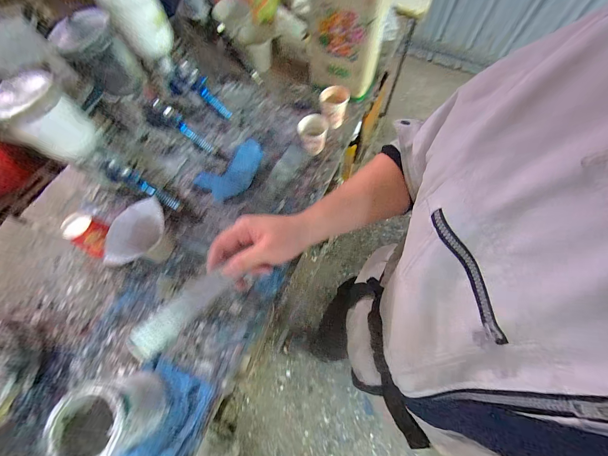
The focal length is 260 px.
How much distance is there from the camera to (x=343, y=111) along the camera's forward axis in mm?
666

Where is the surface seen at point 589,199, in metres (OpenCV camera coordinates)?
(0.174, -0.017, 0.156)

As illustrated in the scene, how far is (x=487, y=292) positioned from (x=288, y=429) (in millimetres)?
1386

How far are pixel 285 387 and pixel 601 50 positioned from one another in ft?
4.898

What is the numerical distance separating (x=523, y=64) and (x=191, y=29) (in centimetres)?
75.8

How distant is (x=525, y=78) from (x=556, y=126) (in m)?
0.048

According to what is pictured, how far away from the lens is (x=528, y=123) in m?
0.186

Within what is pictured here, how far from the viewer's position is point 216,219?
614 millimetres

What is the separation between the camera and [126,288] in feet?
1.838

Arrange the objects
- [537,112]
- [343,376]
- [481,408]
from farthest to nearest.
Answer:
1. [343,376]
2. [481,408]
3. [537,112]

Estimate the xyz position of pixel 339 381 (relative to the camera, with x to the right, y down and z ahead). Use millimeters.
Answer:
(180, 771, 1287)

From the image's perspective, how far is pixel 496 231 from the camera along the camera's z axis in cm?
20.5

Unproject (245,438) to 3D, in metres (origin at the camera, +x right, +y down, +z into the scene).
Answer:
(-0.273, 0.986, 1.198)

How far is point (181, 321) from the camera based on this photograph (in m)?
0.297

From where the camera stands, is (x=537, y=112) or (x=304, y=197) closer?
(x=537, y=112)

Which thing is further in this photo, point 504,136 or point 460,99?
point 460,99

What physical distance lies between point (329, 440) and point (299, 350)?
15.92 inches

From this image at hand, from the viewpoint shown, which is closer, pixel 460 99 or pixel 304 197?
pixel 460 99

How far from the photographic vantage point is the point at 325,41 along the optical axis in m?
0.637

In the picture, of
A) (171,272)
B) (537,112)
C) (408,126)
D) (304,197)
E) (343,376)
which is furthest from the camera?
(343,376)

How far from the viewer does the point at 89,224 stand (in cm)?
47.8

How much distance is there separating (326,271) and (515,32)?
140.1 cm

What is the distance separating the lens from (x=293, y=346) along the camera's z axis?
1.343 m
